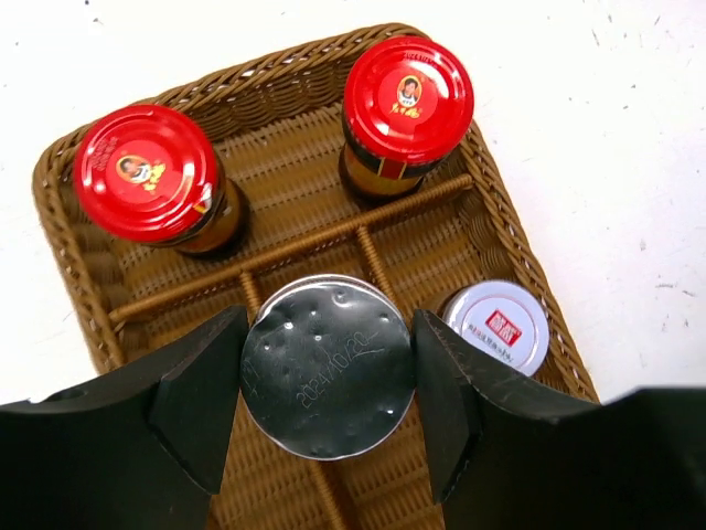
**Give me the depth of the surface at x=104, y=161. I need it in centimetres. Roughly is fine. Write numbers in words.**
twenty centimetres

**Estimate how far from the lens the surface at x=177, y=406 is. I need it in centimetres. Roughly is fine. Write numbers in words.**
nine centimetres

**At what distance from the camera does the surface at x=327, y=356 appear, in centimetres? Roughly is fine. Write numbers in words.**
thirteen centimetres

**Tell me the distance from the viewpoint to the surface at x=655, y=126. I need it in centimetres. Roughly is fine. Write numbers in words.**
thirty-eight centimetres

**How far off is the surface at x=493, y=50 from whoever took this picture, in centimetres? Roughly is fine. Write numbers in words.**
thirty-eight centimetres

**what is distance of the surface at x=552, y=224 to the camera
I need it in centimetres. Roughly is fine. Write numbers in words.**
thirty-seven centimetres

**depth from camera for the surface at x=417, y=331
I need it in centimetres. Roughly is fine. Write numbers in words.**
fourteen centimetres

